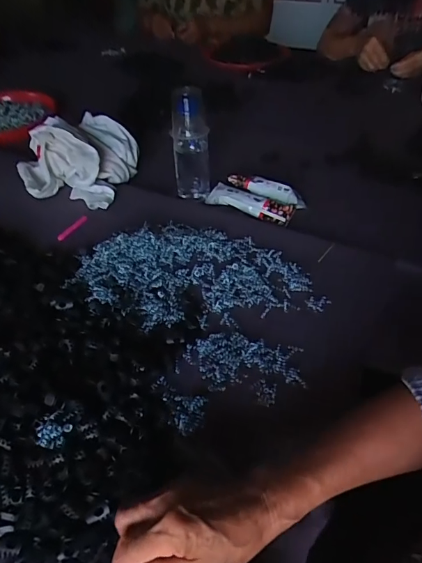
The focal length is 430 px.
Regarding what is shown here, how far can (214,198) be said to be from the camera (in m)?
0.769

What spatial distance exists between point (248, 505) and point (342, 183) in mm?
633

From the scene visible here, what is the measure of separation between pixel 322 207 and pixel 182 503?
0.658 meters

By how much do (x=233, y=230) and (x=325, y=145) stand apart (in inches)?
24.94

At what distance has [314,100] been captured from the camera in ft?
3.594

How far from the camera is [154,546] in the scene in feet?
0.978

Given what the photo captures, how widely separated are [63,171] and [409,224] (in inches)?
26.21

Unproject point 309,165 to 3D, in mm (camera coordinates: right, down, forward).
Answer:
(200, -235, 867)

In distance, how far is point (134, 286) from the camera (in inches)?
22.86

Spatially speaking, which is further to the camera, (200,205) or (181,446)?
(200,205)

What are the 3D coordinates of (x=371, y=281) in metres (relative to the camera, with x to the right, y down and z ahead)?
(0.234, 0.001, 0.625)

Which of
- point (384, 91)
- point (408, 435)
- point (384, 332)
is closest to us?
point (408, 435)

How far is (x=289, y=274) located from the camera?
60.0cm

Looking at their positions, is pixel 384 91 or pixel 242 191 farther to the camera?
pixel 384 91

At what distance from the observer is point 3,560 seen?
1.150 feet

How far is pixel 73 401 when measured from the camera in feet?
1.335

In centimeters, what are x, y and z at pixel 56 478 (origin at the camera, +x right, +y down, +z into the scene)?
(-13.4, 17.0, 37.0)

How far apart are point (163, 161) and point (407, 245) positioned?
567 mm

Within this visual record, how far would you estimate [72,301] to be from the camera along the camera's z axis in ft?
1.725

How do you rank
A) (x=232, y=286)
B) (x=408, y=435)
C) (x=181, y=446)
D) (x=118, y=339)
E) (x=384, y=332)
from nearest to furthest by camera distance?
(x=408, y=435) → (x=181, y=446) → (x=118, y=339) → (x=232, y=286) → (x=384, y=332)

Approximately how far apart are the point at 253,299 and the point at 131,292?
0.163m

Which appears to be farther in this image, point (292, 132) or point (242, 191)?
point (292, 132)

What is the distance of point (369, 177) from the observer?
79.3cm
